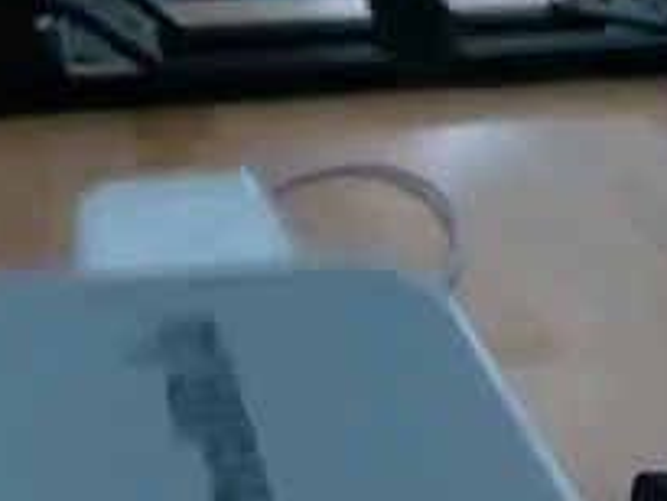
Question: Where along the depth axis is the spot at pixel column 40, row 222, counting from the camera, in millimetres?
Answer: 428 mm

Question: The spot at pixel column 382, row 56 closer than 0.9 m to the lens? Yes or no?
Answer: yes

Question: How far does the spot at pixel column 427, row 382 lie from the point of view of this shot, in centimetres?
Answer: 9.6 cm

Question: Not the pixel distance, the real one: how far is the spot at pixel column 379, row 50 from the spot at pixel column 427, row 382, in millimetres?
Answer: 503 mm

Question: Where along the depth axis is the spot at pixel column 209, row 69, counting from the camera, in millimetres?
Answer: 547 mm

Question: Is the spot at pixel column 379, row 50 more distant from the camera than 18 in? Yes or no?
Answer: yes

